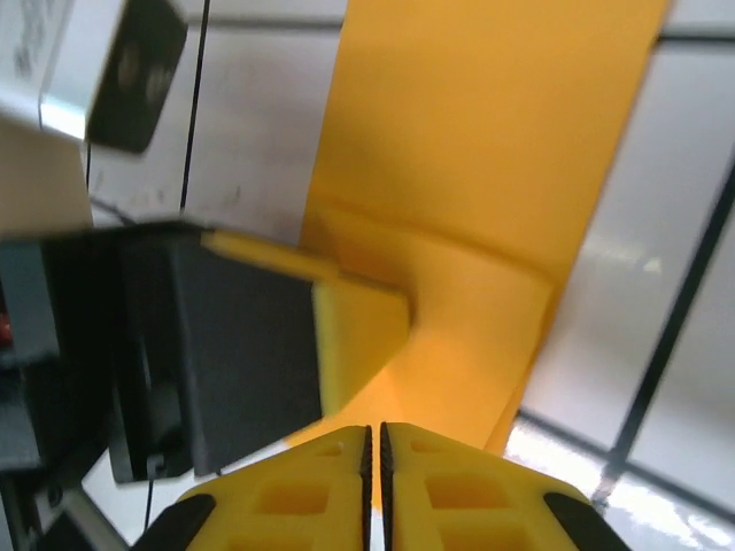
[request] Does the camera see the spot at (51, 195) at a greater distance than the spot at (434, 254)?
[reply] no
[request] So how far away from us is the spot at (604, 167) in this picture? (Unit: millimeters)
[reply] 112 mm or so.
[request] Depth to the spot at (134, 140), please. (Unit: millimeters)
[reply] Approximately 116 mm.
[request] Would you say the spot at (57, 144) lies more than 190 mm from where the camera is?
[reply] no
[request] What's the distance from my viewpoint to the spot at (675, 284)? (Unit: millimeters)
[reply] The spot at (675, 284) sits about 105 mm away.
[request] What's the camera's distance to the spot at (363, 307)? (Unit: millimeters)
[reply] 120 mm.
